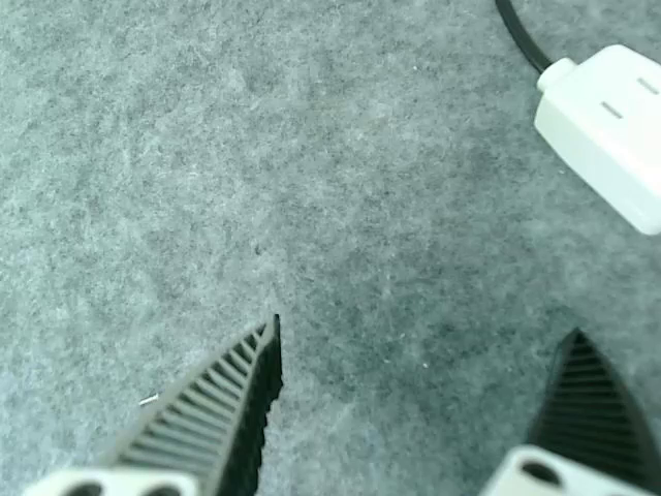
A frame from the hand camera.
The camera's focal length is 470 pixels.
Looking through the camera, the spot at pixel x=245, y=27 is about 18.5 centimeters away.
The direct distance between the spot at pixel x=245, y=27 and the spot at pixel x=480, y=421 works out to 16.5 centimeters.
The spot at pixel x=205, y=477 appears at a camera distance of 7.6 centimeters.
